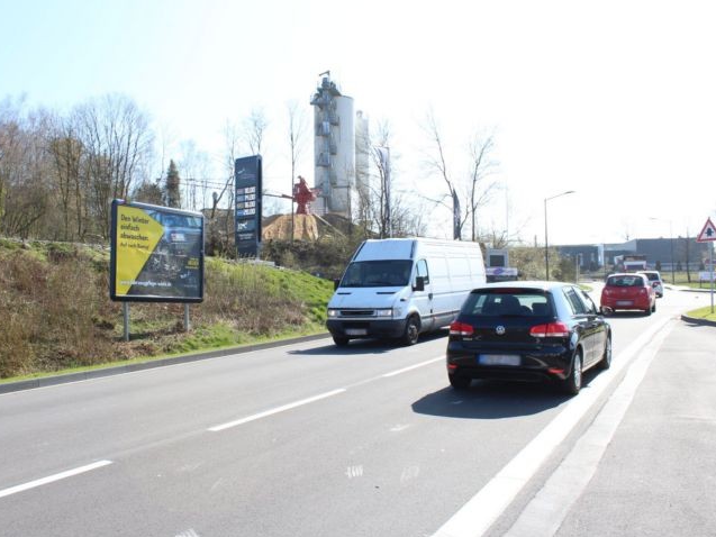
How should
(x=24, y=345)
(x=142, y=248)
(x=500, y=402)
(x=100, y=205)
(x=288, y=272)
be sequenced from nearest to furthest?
(x=500, y=402) < (x=24, y=345) < (x=142, y=248) < (x=288, y=272) < (x=100, y=205)

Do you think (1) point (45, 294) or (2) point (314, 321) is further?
(2) point (314, 321)

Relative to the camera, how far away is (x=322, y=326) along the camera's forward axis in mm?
22688

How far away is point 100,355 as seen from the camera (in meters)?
14.5

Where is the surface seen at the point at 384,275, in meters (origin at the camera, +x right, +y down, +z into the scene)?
(0.70, 0.19, 17.03)

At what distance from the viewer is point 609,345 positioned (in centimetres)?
1193

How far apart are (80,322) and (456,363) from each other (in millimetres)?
10497

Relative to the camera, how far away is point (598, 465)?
566 centimetres

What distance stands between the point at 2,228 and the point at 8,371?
20.6m

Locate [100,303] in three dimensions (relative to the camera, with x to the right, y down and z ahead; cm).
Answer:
(-695, 96, 1713)

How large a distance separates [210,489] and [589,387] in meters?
6.61

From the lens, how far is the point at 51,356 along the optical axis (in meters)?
14.1

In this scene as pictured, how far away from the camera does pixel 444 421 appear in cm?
740

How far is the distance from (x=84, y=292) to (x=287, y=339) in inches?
224

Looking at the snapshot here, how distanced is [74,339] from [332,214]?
52601 mm

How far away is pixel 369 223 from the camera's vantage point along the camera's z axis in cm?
4510

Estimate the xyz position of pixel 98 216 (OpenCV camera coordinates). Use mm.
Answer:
(-14515, -2923, 35478)

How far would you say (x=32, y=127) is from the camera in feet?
114

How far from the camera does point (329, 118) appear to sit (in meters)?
74.9

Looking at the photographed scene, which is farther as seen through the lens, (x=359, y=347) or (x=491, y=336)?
(x=359, y=347)

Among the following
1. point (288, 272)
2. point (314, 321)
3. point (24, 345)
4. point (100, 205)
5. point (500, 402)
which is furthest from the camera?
point (100, 205)

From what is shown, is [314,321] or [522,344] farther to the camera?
[314,321]

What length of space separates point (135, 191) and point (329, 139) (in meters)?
38.5
